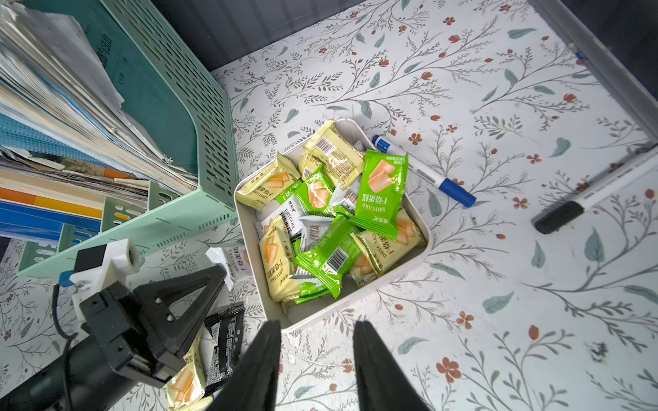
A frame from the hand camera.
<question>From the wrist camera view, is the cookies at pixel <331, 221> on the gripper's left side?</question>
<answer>No</answer>
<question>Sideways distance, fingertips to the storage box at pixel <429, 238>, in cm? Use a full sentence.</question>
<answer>To line the gripper up with the storage box at pixel <429, 238>, it needs to move 10.1cm to the right.</answer>
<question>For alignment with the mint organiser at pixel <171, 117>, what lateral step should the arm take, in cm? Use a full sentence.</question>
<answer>The lateral shift required before the jaws line up with the mint organiser at pixel <171, 117> is 18.7cm to the left.</answer>
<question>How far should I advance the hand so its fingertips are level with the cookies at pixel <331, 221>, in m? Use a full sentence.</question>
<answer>The axial distance from the jaws to the cookies at pixel <331, 221> is 0.180m.</answer>
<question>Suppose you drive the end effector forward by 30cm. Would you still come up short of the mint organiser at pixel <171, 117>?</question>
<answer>No</answer>
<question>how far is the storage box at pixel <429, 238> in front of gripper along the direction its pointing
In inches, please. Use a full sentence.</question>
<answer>Moving straight along its axis, the tool tip reaches the level of the storage box at pixel <429, 238> after 4.6in.</answer>
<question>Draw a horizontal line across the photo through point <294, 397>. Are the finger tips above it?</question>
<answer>Yes.</answer>
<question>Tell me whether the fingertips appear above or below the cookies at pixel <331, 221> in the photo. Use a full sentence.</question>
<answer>The fingertips appear below the cookies at pixel <331, 221> in the photo.</answer>
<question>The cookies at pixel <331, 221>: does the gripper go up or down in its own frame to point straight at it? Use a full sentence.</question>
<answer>In gripper coordinates, pointing straight at the cookies at pixel <331, 221> requires the gripper to move down.</answer>
